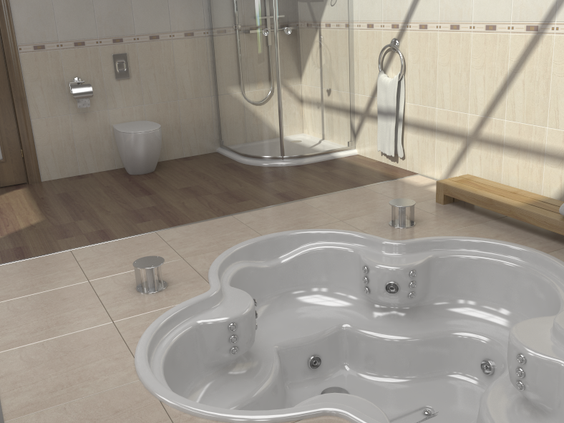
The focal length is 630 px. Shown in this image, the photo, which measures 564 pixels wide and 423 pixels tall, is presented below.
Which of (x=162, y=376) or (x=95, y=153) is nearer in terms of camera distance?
(x=162, y=376)

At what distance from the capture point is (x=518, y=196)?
3.62 metres

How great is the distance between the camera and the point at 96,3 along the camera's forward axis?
4.89 m

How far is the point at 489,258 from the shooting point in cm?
330

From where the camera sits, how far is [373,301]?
347cm

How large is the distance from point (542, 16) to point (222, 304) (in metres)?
2.31

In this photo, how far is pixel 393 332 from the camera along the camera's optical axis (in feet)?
10.8

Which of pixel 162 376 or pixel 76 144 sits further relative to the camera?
pixel 76 144

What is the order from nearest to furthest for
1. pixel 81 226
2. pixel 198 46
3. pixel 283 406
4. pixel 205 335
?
pixel 205 335 → pixel 283 406 → pixel 81 226 → pixel 198 46

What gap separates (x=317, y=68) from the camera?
4962 millimetres

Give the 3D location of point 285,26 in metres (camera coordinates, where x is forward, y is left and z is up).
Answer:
(4.78, -0.03, 1.40)

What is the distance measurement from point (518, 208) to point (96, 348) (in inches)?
89.8

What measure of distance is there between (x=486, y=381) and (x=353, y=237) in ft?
3.26

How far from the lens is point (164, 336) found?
2.67 metres

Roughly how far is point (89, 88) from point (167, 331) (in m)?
2.82

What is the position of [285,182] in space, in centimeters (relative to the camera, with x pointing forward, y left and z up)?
(463, -2, 21)

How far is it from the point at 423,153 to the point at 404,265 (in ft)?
5.04

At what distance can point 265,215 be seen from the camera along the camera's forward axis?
13.0ft

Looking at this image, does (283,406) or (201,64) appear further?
(201,64)

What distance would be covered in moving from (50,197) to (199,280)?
204cm

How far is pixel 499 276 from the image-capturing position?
129 inches

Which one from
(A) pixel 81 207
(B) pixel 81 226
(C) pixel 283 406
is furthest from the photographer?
(A) pixel 81 207

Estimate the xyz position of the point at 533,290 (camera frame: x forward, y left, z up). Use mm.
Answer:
(3138, -1226, -387)
